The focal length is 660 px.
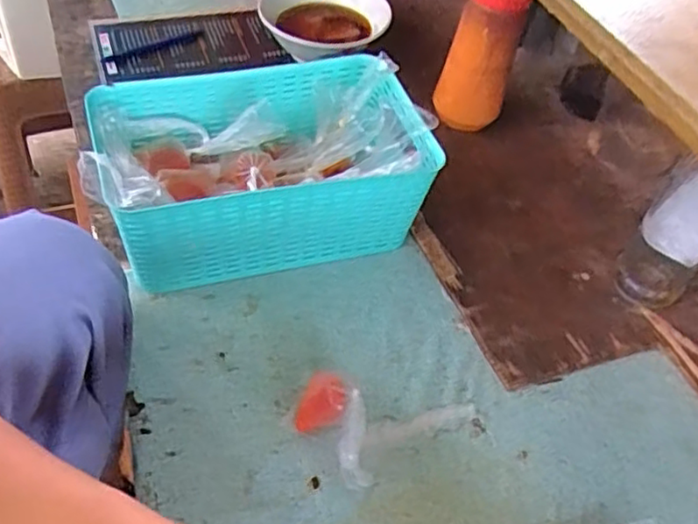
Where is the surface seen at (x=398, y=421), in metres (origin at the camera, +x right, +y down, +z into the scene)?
(0.038, 0.124, 0.517)

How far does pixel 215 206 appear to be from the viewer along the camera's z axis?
1.673 ft

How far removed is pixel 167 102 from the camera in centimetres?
60.6

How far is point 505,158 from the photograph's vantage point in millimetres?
744

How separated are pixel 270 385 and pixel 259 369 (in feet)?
0.060

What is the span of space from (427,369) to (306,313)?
0.373 ft

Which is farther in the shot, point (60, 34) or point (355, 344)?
point (60, 34)

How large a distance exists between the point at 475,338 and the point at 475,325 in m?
0.013

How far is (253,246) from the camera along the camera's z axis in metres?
0.567

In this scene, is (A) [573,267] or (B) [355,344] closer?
(B) [355,344]

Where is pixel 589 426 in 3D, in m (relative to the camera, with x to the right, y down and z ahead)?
(0.188, 0.128, 0.529)

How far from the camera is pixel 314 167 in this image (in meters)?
0.622

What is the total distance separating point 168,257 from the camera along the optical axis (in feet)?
1.779

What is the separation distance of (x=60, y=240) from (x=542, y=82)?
659 mm

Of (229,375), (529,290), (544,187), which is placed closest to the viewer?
(229,375)

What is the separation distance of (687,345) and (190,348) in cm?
42.8

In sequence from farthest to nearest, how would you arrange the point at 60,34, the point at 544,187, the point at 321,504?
the point at 60,34 > the point at 544,187 > the point at 321,504

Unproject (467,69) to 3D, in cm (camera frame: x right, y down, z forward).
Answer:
(12.8, -21.0, 72.9)

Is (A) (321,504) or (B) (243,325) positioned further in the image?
(B) (243,325)

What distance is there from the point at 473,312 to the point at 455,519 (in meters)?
0.186

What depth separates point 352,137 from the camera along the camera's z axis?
1.985 feet

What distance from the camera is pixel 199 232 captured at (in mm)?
531

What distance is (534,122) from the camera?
79.4cm
